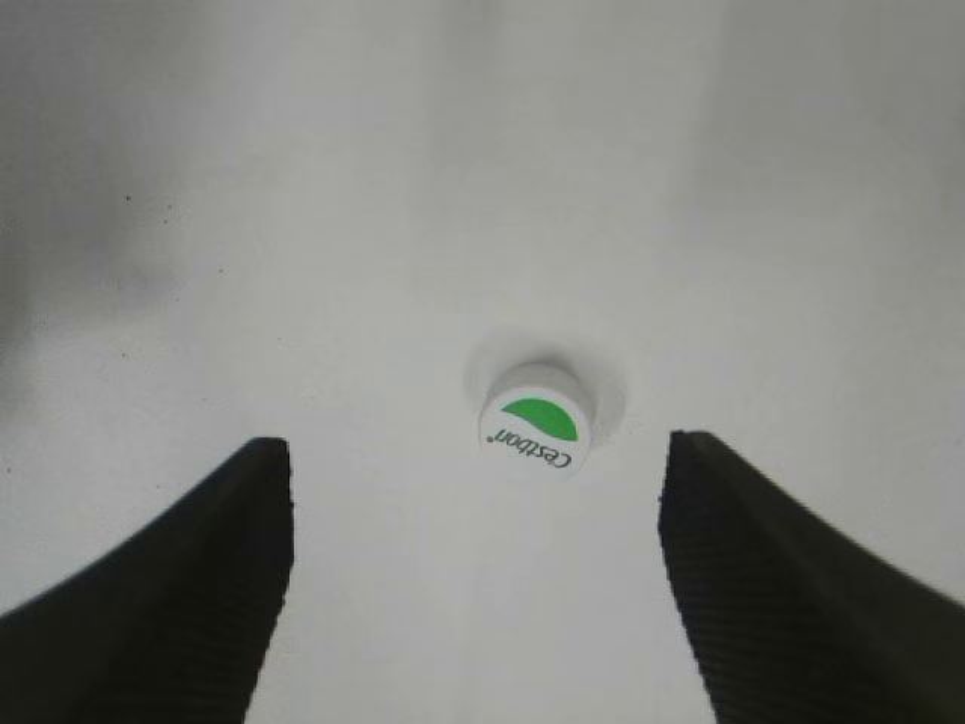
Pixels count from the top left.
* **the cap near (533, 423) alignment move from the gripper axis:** 15 mm right and 25 mm down
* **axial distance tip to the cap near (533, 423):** 62 mm
